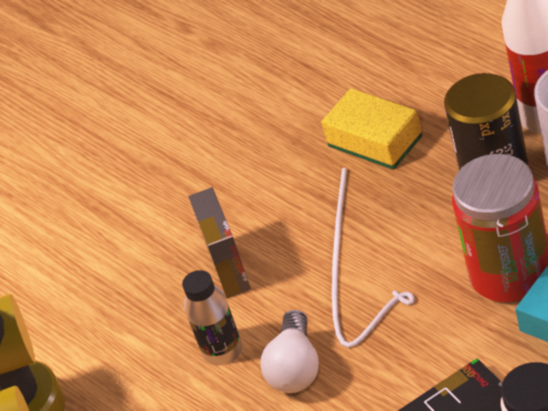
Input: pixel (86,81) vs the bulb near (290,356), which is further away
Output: pixel (86,81)
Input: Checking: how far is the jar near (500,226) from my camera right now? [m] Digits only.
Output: 1.89
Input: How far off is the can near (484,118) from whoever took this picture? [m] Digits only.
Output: 2.01
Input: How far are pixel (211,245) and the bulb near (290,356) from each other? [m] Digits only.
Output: 0.16
